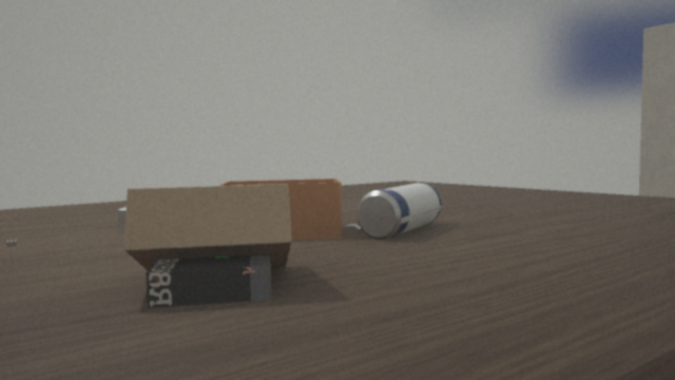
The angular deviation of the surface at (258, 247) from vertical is 64 degrees.
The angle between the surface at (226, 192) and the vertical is 24 degrees.
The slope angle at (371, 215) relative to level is 90 degrees.
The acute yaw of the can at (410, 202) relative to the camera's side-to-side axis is 59 degrees.
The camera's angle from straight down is 85 degrees.
